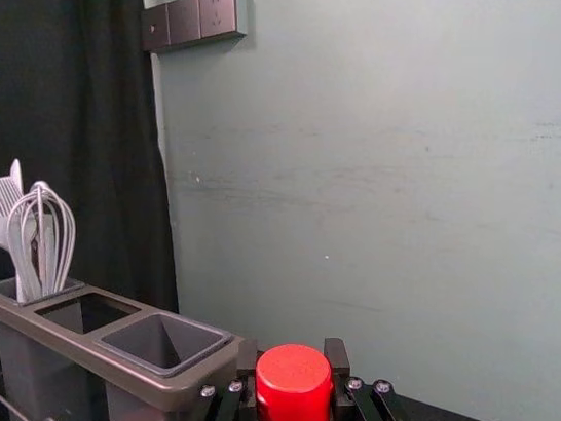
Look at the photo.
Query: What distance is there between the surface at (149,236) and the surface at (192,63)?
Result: 40.6 centimetres
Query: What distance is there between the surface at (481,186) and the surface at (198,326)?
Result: 53.2 centimetres
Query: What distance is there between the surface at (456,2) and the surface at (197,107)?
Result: 53.1 centimetres
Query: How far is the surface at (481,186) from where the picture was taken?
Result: 62.6 centimetres
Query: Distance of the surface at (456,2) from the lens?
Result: 59.8 centimetres
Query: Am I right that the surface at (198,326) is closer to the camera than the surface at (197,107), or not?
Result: yes
